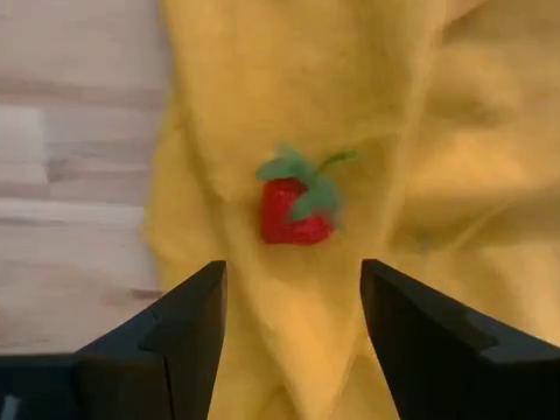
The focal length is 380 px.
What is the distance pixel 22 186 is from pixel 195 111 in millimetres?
99

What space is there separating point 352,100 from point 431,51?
3.1 cm

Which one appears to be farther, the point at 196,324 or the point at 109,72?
the point at 109,72

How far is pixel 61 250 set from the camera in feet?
0.60

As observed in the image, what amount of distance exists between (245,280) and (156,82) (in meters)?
0.10

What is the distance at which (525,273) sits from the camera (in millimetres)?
181

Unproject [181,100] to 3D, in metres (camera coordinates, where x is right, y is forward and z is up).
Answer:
(-0.040, 0.151, 0.044)

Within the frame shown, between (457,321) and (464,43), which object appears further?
(464,43)

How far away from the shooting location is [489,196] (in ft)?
0.51

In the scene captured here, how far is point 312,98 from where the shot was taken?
5.90 inches

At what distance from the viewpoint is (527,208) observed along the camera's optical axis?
0.17m

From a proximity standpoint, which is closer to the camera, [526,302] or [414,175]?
[414,175]

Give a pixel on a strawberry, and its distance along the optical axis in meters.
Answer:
[295,211], 0.138 meters

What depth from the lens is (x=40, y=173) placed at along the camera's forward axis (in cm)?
17.4

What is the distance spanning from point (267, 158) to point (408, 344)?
95mm

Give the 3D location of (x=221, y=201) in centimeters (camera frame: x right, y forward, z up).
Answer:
(-2.4, 15.5, 0.4)

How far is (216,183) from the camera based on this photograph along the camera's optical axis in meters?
0.15

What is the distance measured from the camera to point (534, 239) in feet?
0.58
